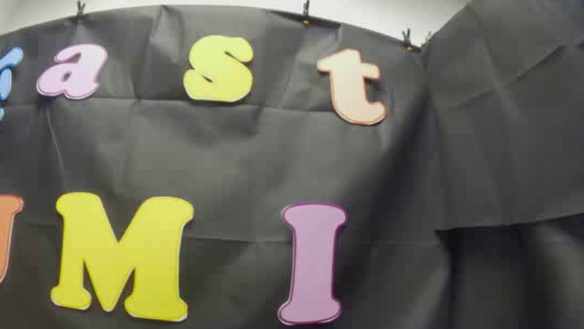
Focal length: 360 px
So how far away from us is the spot at pixel (x=404, y=10) in this picture (inches)? About 57 in.
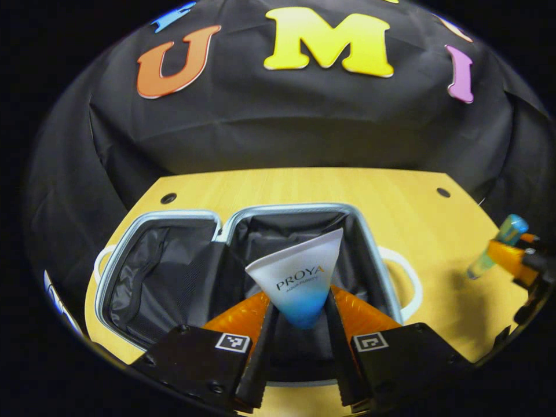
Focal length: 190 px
So how far away from us is the spot at pixel (x=368, y=97) in this picture (inches)? About 14 in.
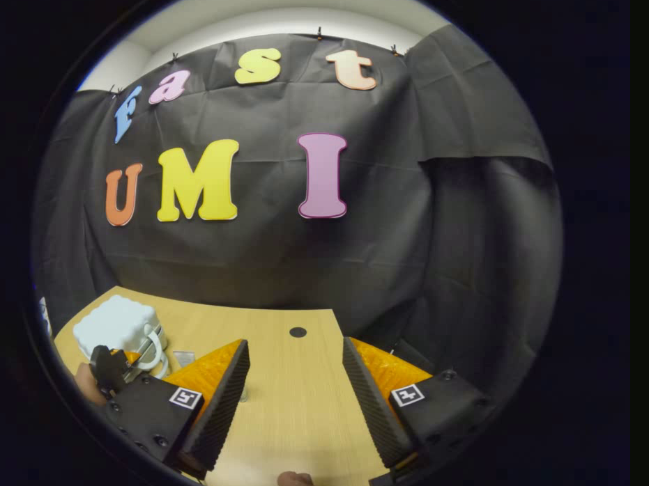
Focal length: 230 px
So how far away from us is the spot at pixel (x=247, y=270) in this picture (inches)? About 29 in.
